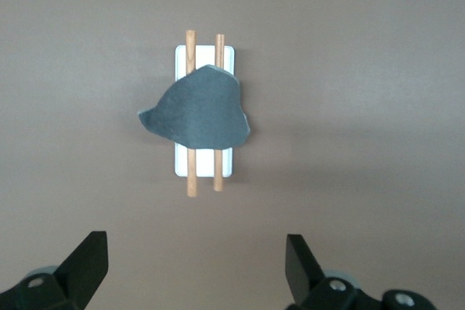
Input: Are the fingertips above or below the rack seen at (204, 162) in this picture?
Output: Below.
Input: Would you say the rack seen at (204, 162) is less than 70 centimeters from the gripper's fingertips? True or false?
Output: True.
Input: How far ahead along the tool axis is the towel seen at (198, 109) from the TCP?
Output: 28.6 centimeters.
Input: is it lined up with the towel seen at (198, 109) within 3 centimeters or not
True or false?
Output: False.
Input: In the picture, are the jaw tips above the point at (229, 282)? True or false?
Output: True.
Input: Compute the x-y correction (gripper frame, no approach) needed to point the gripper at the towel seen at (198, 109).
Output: Left: 1.7 centimeters / up: 7.6 centimeters.
